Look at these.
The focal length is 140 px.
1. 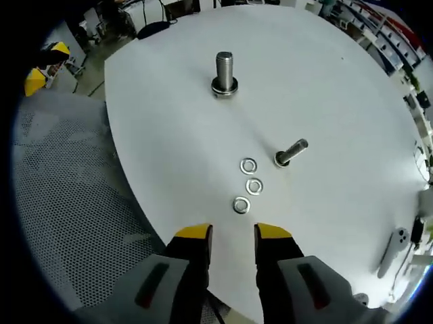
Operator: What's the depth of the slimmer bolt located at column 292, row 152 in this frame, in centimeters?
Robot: 12.5
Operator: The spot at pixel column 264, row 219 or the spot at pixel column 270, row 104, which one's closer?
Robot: spot at pixel column 264, row 219
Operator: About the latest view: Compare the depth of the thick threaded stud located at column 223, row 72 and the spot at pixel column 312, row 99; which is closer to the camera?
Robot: thick threaded stud located at column 223, row 72
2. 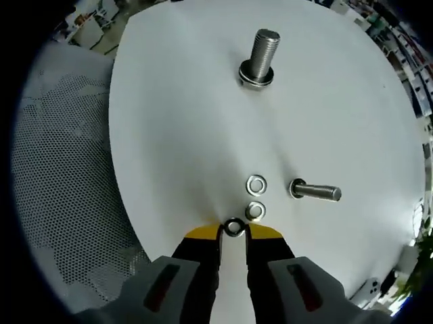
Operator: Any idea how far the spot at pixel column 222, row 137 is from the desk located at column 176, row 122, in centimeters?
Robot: 4.8
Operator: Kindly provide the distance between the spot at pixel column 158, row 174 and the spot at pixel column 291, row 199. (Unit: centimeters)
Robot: 12.9
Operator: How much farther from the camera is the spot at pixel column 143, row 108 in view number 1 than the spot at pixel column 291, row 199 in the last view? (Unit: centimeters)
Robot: 5.7
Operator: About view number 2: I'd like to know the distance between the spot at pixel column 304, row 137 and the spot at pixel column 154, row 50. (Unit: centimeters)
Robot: 23.3
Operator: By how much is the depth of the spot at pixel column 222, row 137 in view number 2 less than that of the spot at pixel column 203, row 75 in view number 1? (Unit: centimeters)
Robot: 6.6
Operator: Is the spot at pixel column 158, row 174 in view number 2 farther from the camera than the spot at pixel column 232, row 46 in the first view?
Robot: no
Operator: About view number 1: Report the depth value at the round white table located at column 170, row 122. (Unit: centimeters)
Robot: 17.4
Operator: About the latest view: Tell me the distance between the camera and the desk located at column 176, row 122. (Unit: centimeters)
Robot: 12.9
